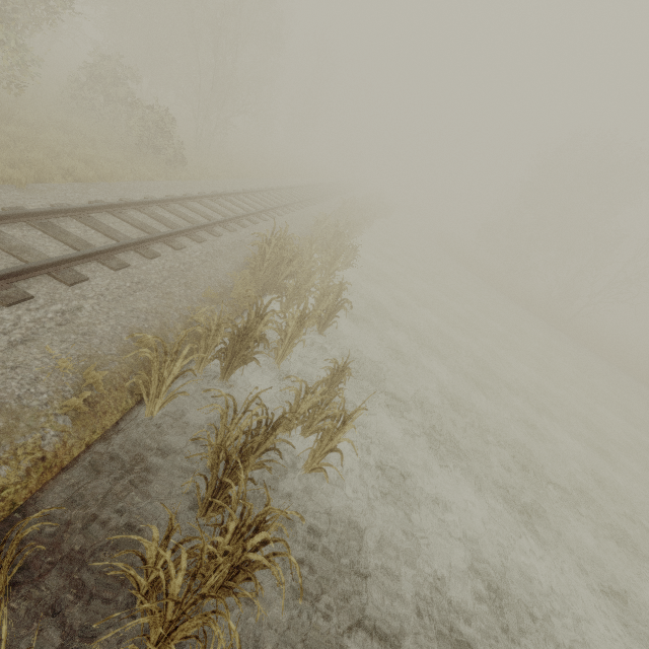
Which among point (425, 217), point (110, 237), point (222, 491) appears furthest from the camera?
point (425, 217)

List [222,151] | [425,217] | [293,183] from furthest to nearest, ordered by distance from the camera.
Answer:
[425,217] → [293,183] → [222,151]

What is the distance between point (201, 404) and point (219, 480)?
7.06 feet

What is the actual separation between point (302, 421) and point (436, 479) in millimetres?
3416

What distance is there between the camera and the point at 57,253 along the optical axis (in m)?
6.05

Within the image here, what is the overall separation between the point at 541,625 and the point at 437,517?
2072 mm

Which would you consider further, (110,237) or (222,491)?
(110,237)

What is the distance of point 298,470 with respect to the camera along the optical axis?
5.60 meters

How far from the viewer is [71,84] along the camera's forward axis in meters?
14.6

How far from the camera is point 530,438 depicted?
10.6 metres

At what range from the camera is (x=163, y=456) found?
4.71 metres

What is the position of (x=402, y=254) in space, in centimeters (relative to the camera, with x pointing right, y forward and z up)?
(632, 2642, 574)

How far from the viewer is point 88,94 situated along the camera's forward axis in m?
14.9

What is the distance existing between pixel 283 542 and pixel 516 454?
353 inches

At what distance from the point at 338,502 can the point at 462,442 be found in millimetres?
4673

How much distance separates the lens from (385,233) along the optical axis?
102 ft

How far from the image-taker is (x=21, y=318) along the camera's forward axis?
4602mm

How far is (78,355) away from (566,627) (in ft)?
29.6

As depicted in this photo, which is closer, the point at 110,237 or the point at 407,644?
the point at 407,644

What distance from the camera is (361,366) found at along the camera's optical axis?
30.7 feet

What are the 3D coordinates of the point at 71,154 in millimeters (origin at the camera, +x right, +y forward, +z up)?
(-8875, 11383, 5958)

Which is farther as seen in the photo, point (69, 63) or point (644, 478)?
point (69, 63)
